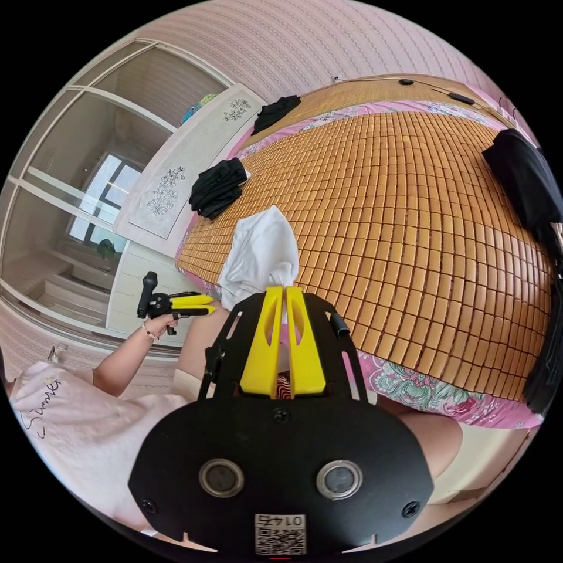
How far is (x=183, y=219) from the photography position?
1.033m

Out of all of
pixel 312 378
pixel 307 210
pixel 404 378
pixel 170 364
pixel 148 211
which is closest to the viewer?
pixel 312 378

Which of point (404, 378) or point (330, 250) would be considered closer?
point (404, 378)

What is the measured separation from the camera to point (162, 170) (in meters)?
0.813

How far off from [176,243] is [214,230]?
61.3 centimetres

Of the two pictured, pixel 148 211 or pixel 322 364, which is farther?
pixel 148 211

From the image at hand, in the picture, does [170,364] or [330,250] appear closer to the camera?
[330,250]

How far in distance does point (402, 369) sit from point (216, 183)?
0.808 metres

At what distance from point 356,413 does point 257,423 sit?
1.29 inches

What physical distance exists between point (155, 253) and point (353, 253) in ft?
4.433

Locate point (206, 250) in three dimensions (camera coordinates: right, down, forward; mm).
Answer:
(-334, -156, 662)

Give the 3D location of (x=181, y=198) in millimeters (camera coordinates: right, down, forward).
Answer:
(-750, -652, 978)

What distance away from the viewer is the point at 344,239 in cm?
29.9

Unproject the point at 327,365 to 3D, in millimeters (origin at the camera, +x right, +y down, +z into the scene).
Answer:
(19, 34, 65)

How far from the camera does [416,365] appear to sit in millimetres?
171

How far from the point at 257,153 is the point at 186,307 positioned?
2.887 ft

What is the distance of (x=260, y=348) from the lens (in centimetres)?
7.3

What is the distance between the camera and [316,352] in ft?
0.231

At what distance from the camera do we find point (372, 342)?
0.721ft

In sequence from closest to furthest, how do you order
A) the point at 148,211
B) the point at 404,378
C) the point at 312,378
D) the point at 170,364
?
the point at 312,378 < the point at 404,378 < the point at 148,211 < the point at 170,364

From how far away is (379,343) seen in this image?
21.3 cm

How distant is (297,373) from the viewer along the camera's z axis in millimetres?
62

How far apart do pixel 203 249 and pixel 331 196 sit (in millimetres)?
587
